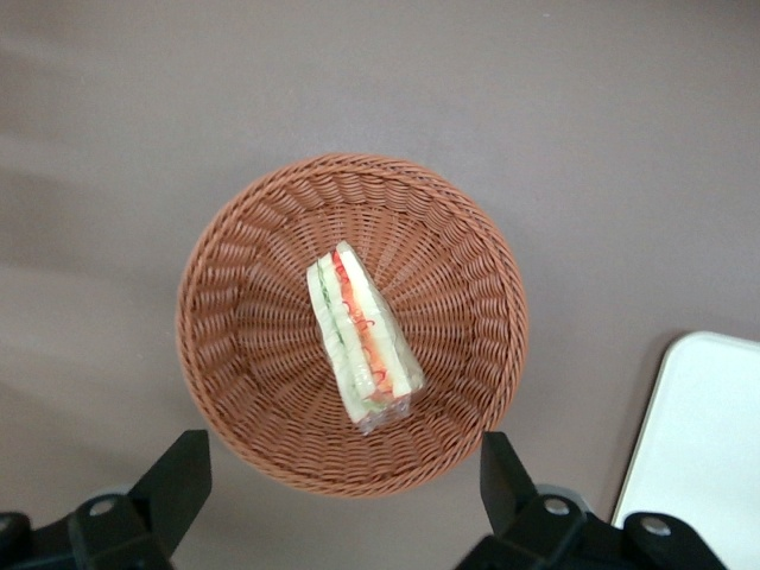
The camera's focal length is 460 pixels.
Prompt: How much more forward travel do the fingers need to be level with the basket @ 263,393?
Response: around 10.2 in

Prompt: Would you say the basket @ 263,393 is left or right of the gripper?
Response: left

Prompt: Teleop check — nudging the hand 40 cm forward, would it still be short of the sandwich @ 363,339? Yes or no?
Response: no

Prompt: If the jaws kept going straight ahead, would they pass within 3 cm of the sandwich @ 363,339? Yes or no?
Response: yes

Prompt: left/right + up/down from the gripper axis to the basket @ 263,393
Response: left: 3.9 in; down: 3.5 in

